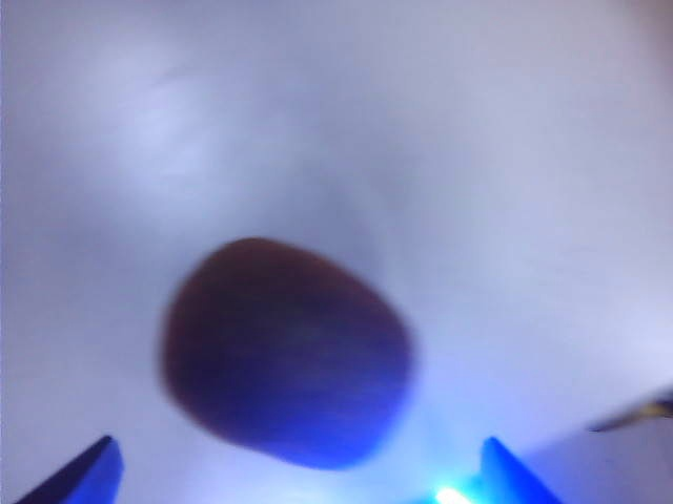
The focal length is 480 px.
Operator: If the gripper were to line up with the blurred kiwifruit at <286, 352>, would it shift left or right?
Robot: left
Operator: Along the gripper's pointing direction, would the blurred kiwifruit at <286, 352> lie beyond a 4 cm advance?
Robot: yes
